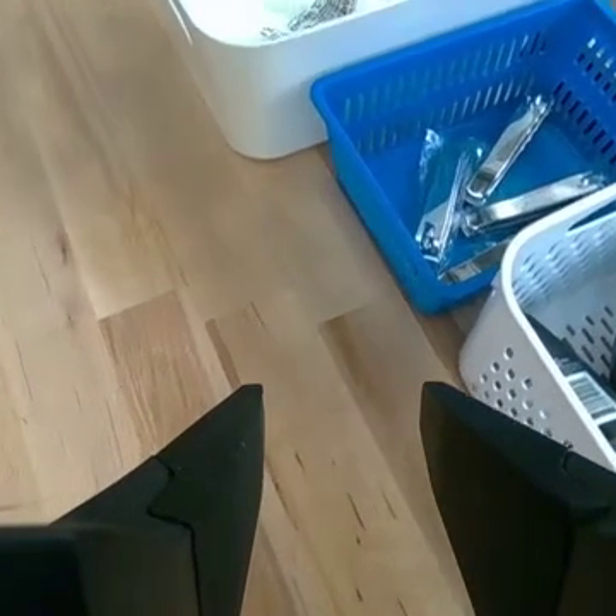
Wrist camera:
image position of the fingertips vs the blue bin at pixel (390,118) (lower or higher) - Lower
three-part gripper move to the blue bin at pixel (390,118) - Right 1.3 inches, up 1.9 inches, forward 7.5 inches
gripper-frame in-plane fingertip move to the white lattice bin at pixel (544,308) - Right 3.9 inches, down 1.2 inches
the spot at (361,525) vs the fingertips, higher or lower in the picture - Lower
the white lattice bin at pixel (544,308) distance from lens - 9.7 inches
